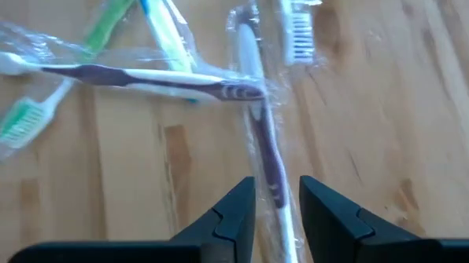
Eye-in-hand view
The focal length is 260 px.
### Lateral offset, tool tip to the purple-and-white toothbrush near (264, 118)?
left 0.7 centimeters

### Vertically, in the tool's frame, how far is it from the tool tip's line to the purple-and-white toothbrush near (264, 118)?
up 1.7 centimeters

### What's the approach-axis offset to the purple-and-white toothbrush near (264, 118) from the fingertips?
4.4 centimeters

